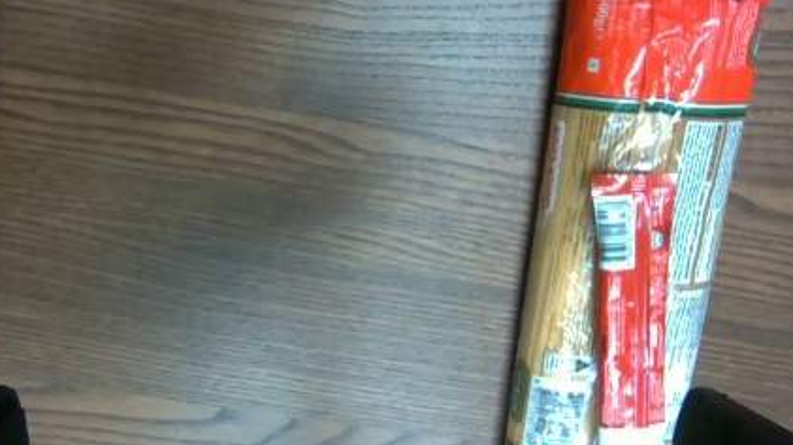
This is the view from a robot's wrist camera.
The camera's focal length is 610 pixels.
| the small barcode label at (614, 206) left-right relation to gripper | Right |
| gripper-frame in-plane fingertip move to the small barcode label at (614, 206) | 11.6 cm right, 4.1 cm down |
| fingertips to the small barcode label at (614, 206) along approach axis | 16.1 cm |
